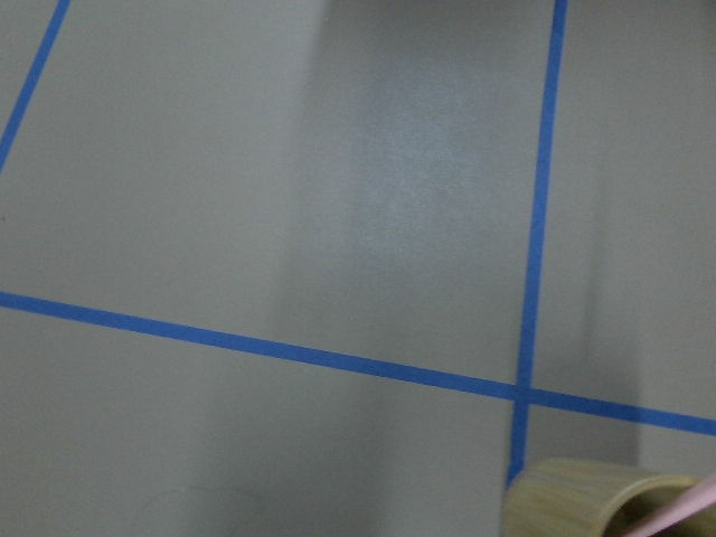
Let me know the depth of point (x=260, y=125). Answer in mm. Digits only. Answer: 391
From the camera, how far is point (x=195, y=246)? Answer in mm. Digits only. Answer: 366
ok so point (x=482, y=20) and point (x=76, y=514), which one is further away from the camera in this shot Answer: point (x=482, y=20)
500 mm — is point (x=304, y=120) closer than that to the camera? Answer: yes
How far do you reckon point (x=625, y=149) is from point (x=411, y=364)? Answer in mm. Digits only. Answer: 225
